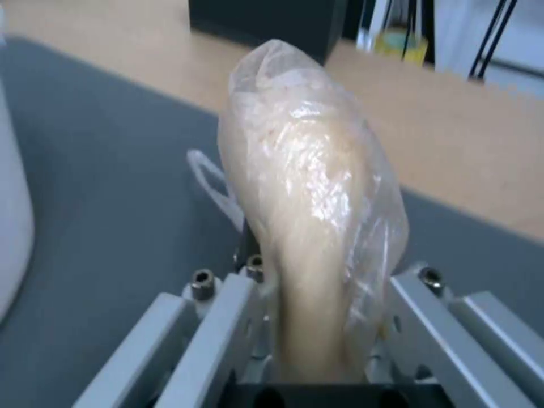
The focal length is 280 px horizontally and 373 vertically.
Is the point at 219,192 less than 8 cm away from where the picture was taken? Answer: no
Please determine whether the point at 196,253 is closer to the camera than the point at 361,73. Answer: yes
quick q: the point at 136,232 farther from cam than the point at 450,183? Answer: no
